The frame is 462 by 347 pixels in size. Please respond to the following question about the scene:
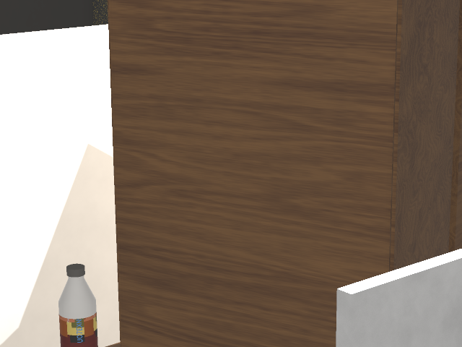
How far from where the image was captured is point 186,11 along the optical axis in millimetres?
1408

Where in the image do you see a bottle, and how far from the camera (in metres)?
[77, 311], 1.751 metres

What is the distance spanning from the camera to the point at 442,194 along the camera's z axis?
1.502m

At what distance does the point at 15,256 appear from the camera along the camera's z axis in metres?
2.008

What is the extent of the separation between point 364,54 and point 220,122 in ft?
0.743

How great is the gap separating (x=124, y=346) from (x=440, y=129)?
55.9 centimetres

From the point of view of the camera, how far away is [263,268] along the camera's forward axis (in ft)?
4.730

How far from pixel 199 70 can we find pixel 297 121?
0.153m

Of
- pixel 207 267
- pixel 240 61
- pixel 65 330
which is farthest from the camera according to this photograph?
pixel 65 330

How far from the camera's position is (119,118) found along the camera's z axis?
4.920 feet

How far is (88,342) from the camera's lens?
5.811ft

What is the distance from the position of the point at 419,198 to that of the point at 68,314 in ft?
2.122

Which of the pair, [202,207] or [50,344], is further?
[50,344]

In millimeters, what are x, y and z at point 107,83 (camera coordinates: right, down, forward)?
(-237, -172, 2062)

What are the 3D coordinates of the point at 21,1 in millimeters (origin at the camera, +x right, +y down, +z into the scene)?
(-948, -778, 4860)

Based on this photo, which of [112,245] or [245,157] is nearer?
[245,157]

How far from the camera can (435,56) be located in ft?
4.600

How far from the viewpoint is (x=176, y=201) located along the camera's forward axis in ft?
4.872
